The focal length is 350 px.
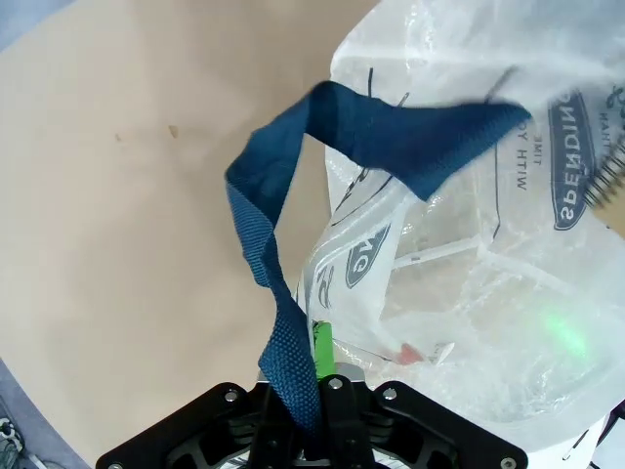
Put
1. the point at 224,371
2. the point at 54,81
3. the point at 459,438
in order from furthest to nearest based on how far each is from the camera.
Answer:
the point at 224,371
the point at 54,81
the point at 459,438

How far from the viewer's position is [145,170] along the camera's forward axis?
0.32 metres

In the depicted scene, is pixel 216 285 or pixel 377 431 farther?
pixel 216 285

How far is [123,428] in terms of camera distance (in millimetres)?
381

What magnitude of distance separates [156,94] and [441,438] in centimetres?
35.7

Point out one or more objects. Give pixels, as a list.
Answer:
- navy strap handle [279, 283]

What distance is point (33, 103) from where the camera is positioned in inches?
10.48

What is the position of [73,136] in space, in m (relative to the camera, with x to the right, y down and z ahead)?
(-0.254, -0.121, 0.289)

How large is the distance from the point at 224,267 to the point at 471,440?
314 mm

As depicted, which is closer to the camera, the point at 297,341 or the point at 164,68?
the point at 297,341

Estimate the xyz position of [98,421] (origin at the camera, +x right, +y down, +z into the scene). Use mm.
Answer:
(-296, 226, 369)

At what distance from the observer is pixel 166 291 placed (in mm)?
353

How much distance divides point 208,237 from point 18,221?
23.3 cm

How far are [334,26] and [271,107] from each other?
107 millimetres

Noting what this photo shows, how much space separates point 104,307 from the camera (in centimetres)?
34.0

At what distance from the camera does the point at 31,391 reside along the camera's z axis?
33.6 centimetres

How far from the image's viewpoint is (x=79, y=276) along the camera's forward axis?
32.5 centimetres

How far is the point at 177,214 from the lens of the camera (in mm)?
336
